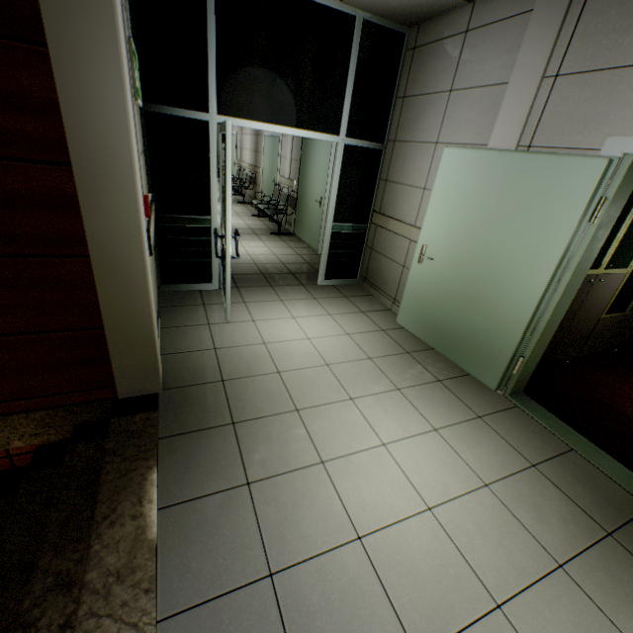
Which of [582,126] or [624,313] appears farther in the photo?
[624,313]

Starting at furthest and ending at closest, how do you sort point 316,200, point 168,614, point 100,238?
point 316,200, point 100,238, point 168,614

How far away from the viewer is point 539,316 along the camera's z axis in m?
2.67

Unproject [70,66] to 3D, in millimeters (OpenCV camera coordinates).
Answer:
(-1163, -1182, 1498)

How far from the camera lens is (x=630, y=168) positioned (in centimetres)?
214

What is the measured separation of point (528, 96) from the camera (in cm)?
263

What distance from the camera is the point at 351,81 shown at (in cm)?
381

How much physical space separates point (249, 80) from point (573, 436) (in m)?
4.64

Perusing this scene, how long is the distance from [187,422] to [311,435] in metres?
0.90

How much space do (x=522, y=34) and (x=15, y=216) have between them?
3932mm

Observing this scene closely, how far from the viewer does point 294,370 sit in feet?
9.78

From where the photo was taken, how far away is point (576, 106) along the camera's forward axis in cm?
236

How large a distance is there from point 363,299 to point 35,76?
392cm

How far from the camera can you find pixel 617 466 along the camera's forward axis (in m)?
2.41

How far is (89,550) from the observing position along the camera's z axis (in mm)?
1526

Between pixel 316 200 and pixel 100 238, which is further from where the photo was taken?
pixel 316 200

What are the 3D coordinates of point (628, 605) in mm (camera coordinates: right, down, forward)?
(1593, 1476, 1615)

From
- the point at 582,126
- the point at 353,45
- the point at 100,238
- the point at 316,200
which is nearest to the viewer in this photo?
the point at 100,238

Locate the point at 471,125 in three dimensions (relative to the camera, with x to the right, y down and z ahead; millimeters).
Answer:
(1545, -1910, 3158)

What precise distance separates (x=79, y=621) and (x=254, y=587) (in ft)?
2.33

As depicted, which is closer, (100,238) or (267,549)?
(267,549)

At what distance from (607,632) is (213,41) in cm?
515

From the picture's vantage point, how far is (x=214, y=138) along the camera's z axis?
3.54 m
